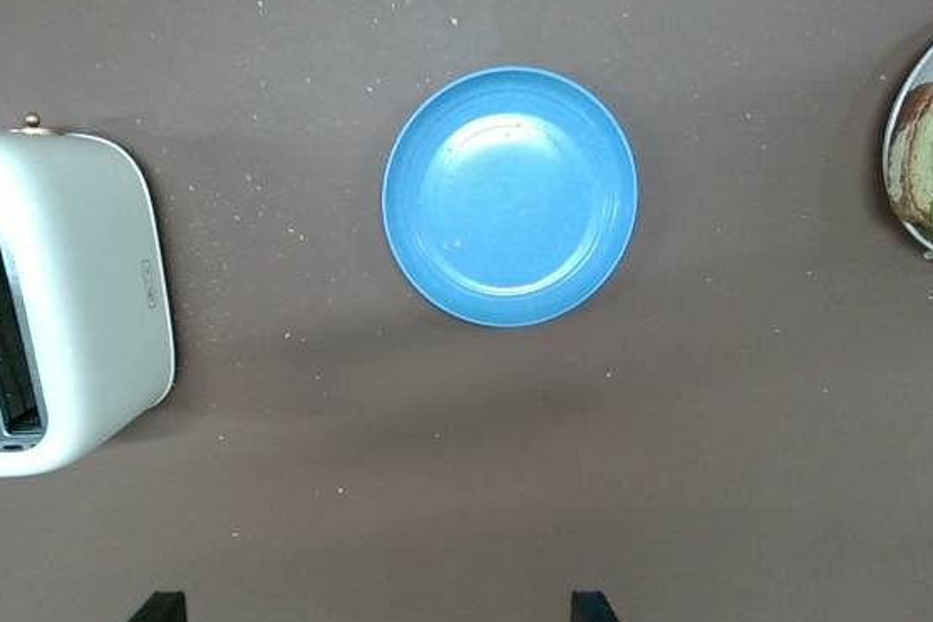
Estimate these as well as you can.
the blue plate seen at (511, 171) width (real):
19.9 cm
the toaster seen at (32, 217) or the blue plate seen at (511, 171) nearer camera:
the toaster
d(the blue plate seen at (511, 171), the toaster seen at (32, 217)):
33.8 cm
